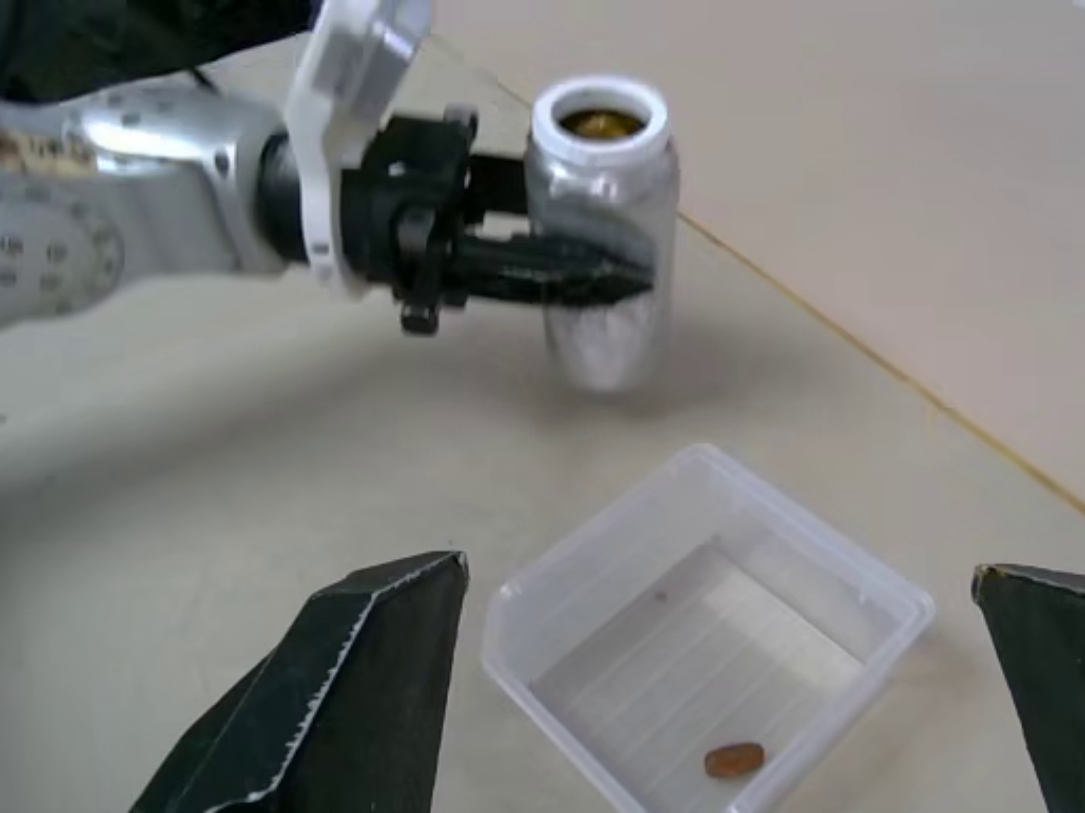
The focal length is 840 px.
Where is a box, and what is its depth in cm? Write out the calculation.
Position in the image: (710, 687)
Endpoints: (575, 765), (811, 514)
Size in pixels = √((811 − 575)² + (765 − 514)²) = 345 px
Physical size ≈ 10.9 cm
Distance from the camera = focal length × physical size ÷ size in pixels = 840 × 10.9 ÷ 345 = 26.5 cm
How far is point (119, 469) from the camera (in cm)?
32.7
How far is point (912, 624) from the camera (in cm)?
25.7
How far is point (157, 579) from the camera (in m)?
0.29
